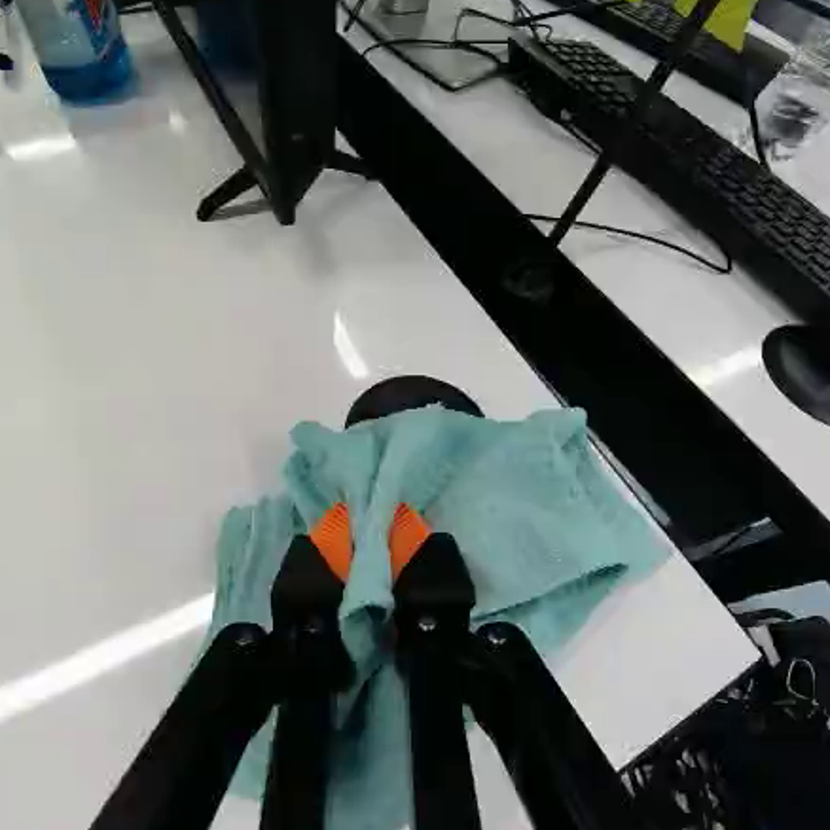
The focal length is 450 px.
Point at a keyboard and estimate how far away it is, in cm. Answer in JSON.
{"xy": [728, 182], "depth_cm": 36.2}
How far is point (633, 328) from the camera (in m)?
0.322
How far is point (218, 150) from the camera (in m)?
0.393
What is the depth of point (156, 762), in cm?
9.3
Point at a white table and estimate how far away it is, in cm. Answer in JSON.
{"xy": [29, 391], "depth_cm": 26.9}
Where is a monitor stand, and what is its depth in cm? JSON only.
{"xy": [287, 171], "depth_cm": 26.9}
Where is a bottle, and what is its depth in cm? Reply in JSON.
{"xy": [80, 36], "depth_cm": 37.4}
